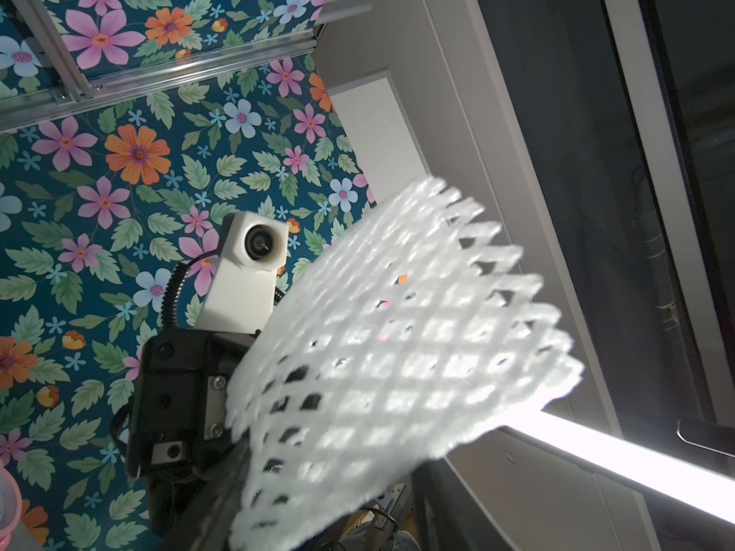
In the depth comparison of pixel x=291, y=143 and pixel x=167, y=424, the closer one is pixel x=167, y=424.
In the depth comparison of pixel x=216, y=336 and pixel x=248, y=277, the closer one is pixel x=216, y=336.
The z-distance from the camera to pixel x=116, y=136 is 58.0 cm.
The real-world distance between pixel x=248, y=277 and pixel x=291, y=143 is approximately 66.0 cm.
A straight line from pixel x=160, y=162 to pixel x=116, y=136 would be 8.5 cm long.
